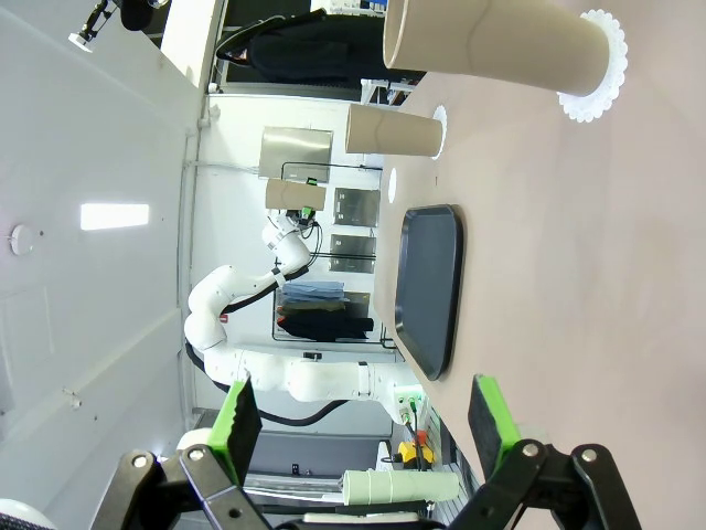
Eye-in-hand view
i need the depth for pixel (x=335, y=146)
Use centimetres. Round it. I'd say 426 cm.
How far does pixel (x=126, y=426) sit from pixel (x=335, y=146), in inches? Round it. It comes to 137 in.
